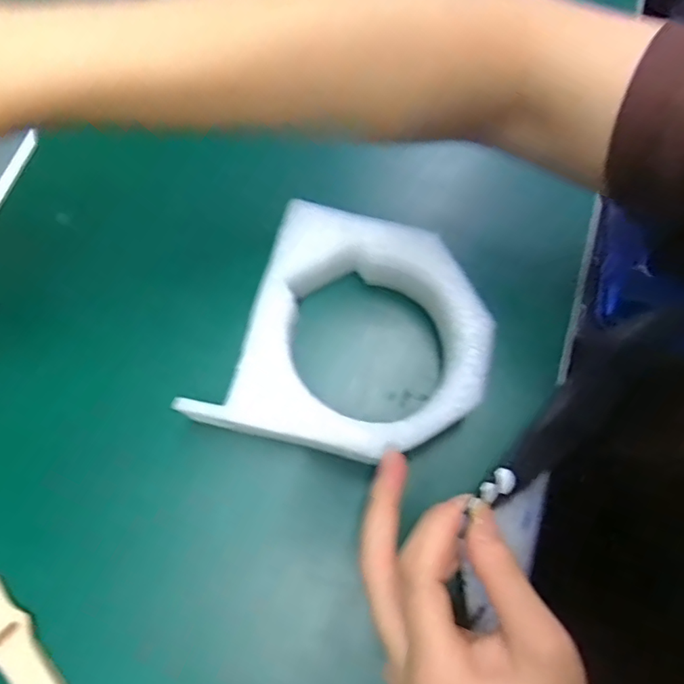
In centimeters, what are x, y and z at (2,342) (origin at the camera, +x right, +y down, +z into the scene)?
(-20.7, 0.0, 32.8)

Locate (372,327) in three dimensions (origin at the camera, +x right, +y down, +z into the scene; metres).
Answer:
(0.018, -0.008, 0.309)

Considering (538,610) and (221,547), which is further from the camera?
(221,547)

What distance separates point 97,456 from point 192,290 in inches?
4.78

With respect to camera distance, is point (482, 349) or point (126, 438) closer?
point (482, 349)

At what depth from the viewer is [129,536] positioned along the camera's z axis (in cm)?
33.4

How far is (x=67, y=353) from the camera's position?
343mm

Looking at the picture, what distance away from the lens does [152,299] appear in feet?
1.162

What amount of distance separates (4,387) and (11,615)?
0.441ft

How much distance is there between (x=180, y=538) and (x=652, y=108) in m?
0.329

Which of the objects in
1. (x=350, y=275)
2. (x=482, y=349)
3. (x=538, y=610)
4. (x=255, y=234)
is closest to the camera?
(x=538, y=610)

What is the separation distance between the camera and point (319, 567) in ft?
1.125

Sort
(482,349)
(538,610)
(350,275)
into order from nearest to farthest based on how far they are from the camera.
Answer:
(538,610)
(482,349)
(350,275)

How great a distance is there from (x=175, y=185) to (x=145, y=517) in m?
0.209

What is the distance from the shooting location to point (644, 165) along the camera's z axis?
190 millimetres

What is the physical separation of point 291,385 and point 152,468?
14.6 centimetres

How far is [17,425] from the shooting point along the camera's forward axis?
32.8 cm

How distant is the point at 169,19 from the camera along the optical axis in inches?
7.57

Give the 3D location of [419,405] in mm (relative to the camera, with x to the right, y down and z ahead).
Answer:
(42, 34, 292)

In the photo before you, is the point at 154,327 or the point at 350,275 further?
the point at 154,327

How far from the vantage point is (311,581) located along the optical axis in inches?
13.39

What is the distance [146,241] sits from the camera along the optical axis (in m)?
0.344

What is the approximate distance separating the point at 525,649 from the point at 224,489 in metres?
0.224
